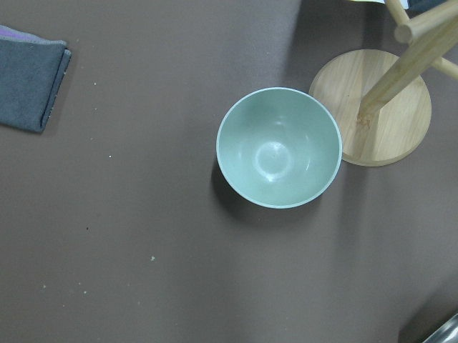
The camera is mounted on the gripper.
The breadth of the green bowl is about 13.4cm.
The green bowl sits 40.6cm from the camera.
